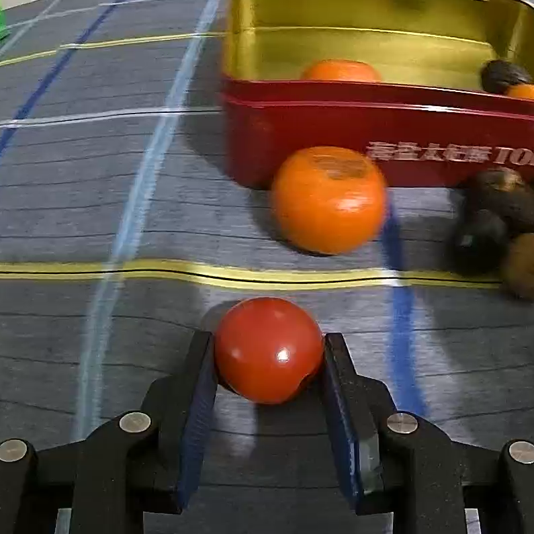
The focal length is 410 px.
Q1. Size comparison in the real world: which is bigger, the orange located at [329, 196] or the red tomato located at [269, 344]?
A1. the orange

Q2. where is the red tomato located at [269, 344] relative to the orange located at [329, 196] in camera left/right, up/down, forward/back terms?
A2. 2.0 cm to the left, 4.1 cm down, 3.2 cm back

